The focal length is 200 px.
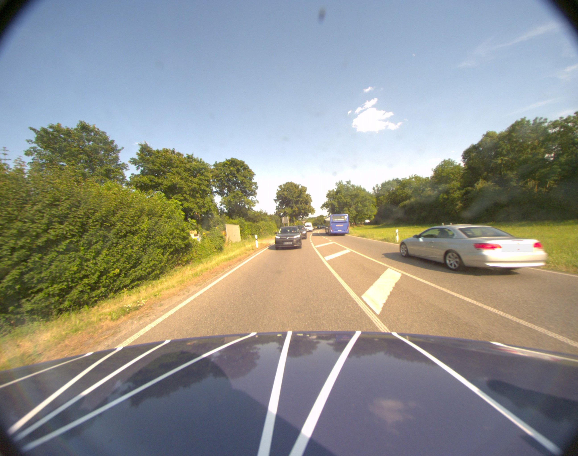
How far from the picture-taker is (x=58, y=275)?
13.2ft

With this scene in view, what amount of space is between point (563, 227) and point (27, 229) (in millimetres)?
39042

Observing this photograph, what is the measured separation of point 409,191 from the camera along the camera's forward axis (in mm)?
74335

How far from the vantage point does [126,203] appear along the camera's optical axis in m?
7.06

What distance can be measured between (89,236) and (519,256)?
966 centimetres

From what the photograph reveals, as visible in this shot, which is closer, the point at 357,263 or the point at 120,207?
the point at 120,207

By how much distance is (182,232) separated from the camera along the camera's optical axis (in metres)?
8.41

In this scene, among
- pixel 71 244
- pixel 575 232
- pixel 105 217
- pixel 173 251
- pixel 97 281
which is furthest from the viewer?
pixel 575 232

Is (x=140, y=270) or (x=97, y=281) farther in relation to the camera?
(x=140, y=270)

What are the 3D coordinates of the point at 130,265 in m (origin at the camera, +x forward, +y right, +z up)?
(5.78, -4.54, -1.00)

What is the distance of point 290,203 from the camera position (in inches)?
2246

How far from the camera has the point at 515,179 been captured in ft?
134

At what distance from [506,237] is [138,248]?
32.4 feet

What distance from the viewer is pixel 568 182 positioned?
30579 mm

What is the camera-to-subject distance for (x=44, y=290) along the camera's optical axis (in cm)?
389

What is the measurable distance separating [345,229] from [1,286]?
83.2 feet

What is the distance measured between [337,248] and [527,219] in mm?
40098

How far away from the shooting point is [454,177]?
4498cm

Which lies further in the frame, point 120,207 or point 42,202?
point 120,207

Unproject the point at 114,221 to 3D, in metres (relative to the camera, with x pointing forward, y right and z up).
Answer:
(5.34, -4.63, 0.24)

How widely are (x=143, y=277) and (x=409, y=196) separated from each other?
86050 mm

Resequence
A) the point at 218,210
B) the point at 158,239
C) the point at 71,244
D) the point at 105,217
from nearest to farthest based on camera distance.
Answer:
the point at 71,244 → the point at 105,217 → the point at 158,239 → the point at 218,210

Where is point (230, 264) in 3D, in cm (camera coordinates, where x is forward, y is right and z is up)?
(957, -282, -160)
